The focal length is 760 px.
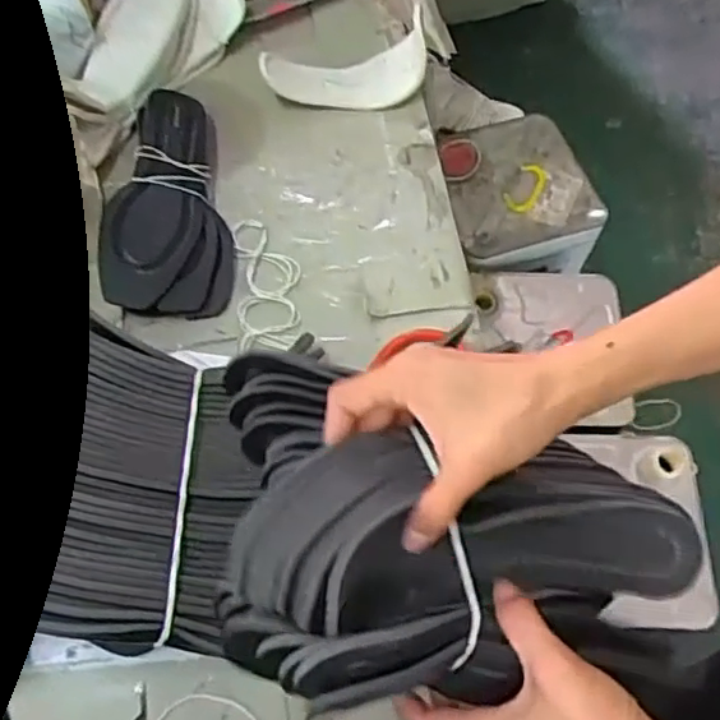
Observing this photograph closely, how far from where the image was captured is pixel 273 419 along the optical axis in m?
0.472

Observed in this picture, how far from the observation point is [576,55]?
1.768 metres

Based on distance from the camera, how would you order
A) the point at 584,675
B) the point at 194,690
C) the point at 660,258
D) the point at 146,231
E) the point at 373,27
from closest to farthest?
the point at 584,675 < the point at 194,690 < the point at 146,231 < the point at 373,27 < the point at 660,258

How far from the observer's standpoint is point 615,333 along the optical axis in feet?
1.154

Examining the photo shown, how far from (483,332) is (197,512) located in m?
0.647

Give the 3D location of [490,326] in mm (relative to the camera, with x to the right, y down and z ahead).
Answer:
(186, -48, 1077)

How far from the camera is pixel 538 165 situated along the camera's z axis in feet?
3.897

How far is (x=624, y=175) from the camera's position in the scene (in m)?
1.578

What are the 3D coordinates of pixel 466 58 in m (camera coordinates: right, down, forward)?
(0.234, -0.662, 1.658)

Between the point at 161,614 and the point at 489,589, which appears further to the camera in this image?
the point at 161,614

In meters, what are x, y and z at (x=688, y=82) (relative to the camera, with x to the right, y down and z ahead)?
(0.769, -0.649, 1.768)

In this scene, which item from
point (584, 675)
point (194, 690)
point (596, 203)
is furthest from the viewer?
point (596, 203)

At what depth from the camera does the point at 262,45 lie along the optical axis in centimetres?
81.7

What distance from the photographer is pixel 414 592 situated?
0.383 m

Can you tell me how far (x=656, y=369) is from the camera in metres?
0.352

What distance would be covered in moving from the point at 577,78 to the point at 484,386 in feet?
5.146

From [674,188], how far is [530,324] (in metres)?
0.724

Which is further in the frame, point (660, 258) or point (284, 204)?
point (660, 258)

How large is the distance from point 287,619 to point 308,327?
0.347m

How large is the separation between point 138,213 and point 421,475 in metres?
0.413

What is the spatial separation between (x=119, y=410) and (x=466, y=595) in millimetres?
289

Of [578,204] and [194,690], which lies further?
[578,204]

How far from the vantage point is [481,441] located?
13.92 inches
